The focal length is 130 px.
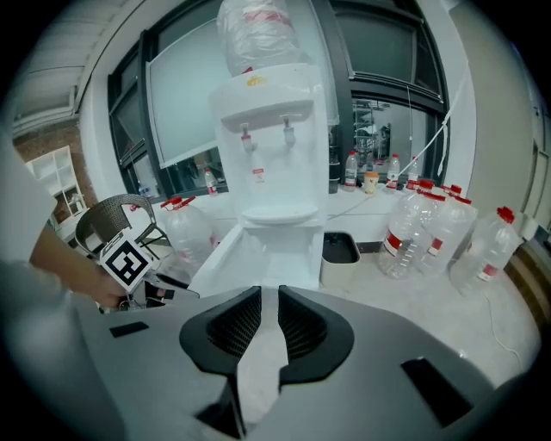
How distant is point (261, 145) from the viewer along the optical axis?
1.112ft

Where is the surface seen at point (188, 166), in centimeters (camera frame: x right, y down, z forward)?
(-84.7, -52.9, 109.5)

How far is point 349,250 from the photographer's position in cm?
62.1

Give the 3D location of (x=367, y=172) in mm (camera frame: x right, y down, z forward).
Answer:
(507, -263, 609)

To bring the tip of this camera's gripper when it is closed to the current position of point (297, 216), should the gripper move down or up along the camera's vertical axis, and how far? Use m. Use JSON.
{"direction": "up", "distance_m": 0.065}

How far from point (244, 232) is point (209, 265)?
0.188 metres

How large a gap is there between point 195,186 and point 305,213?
1.260 metres

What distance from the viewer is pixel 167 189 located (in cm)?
113.0

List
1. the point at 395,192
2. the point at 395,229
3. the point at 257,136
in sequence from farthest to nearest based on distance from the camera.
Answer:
the point at 395,192
the point at 395,229
the point at 257,136

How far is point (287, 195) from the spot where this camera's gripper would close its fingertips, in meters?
0.325

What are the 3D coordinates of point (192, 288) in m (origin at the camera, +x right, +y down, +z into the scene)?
(-0.187, 0.156, 0.250)

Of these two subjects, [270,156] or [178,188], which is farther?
[178,188]

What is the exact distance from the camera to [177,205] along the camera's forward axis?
1.972 ft

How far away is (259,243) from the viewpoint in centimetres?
54.5

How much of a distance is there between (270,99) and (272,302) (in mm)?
777

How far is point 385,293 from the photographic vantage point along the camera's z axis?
492 millimetres

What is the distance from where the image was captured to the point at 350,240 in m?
0.623

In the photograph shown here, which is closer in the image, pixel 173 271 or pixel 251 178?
pixel 251 178

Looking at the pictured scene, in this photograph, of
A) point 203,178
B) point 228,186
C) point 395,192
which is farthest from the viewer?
point 203,178

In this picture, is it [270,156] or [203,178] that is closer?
[270,156]

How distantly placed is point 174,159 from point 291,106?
4.257ft

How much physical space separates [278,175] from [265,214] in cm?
12.4

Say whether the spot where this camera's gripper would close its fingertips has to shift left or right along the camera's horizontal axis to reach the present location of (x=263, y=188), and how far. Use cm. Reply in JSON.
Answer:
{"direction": "left", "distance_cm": 3.0}

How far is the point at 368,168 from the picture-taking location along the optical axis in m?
0.832

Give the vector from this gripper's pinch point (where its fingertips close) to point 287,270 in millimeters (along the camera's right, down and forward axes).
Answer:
(68, 191, 516)

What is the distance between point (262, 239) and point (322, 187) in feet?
1.035

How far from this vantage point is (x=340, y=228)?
0.695 meters
